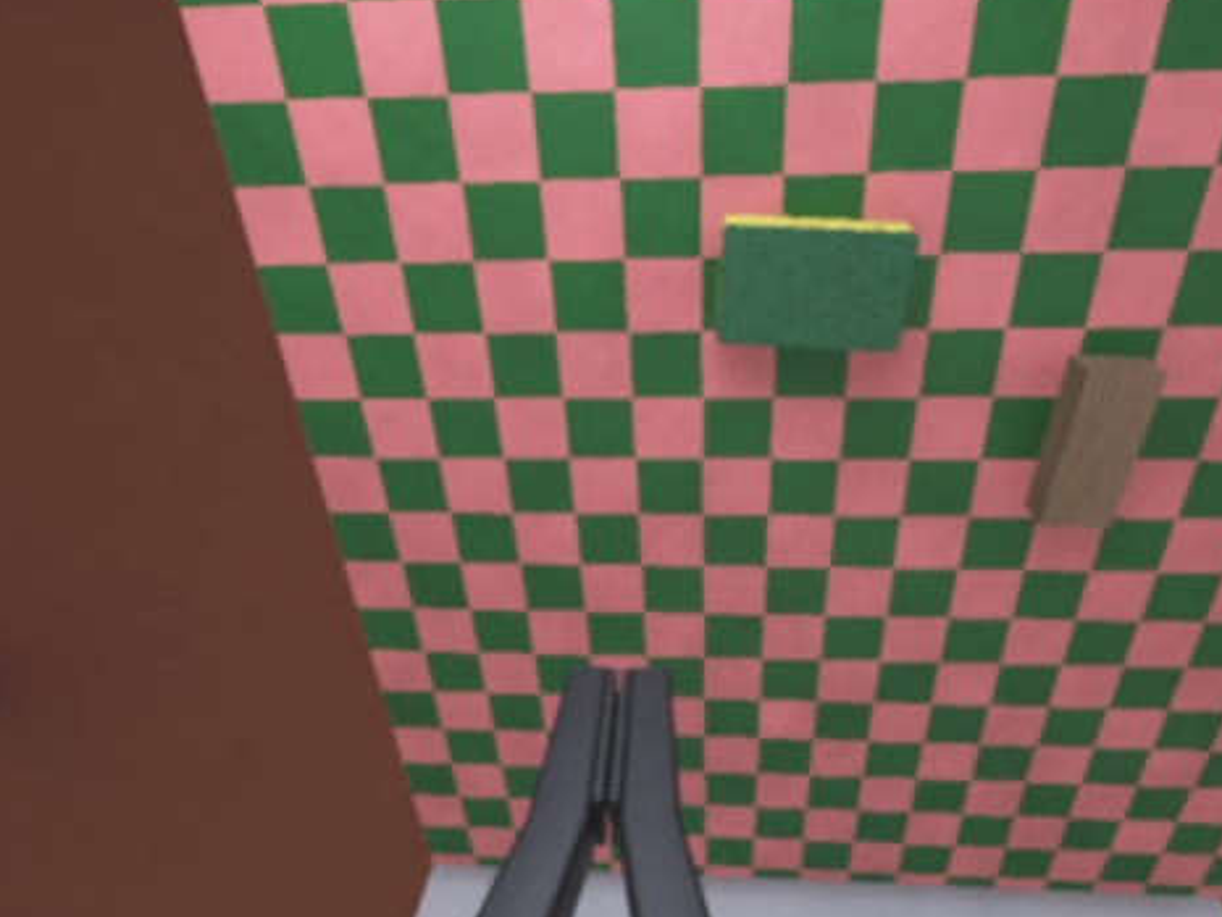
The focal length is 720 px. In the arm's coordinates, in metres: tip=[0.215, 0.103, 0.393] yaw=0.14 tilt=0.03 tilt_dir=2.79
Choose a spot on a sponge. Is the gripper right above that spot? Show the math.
Sponge: pixel (813, 282)
Where the gripper would land: (685, 229)
Error right in the image ≈ 0.070 m
Error up in the image ≈ -0.021 m
Image right, in the arm's axes = (cos(yaw), sin(yaw)) = (cos(0.14), sin(0.14)) = (0.990, 0.140)
Image up, in the arm's axes = (-sin(yaw), cos(yaw)) = (-0.140, 0.990)
Move = error right × image right + error up × image up = 0.070 × (0.990, 0.140) + (-0.021) × (-0.140, 0.990) = (0.072, -0.011) m
Target = tip + move = (0.215, 0.103) + (0.072, -0.011) = (0.287, 0.092) m
Distance to move = √(0.072² + (-0.011)²) = 0.073 m
Lined up (within 0.02 m)? 0.073 ≥ 0.02, so no
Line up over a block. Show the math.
Block: pixel (1094, 440)
Where the gripper would land: (685, 229)
Error right in the image ≈ 0.242 m
Error up in the image ≈ -0.117 m
Image right, in the arm's axes = (cos(yaw), sin(yaw)) = (cos(0.14), sin(0.14)) = (0.990, 0.140)
Image up, in the arm's axes = (-sin(yaw), cos(yaw)) = (-0.140, 0.990)
Move = error right × image right + error up × image up = 0.242 × (0.990, 0.140) + (-0.117) × (-0.140, 0.990) = (0.256, -0.082) m
Target = tip + move = (0.215, 0.103) + (0.256, -0.082) = (0.471, 0.021) m
Distance to move = √(0.256² + (-0.082)²) = 0.269 m
Already lined up (within 0.02 m)? 0.269 ≥ 0.02, so no
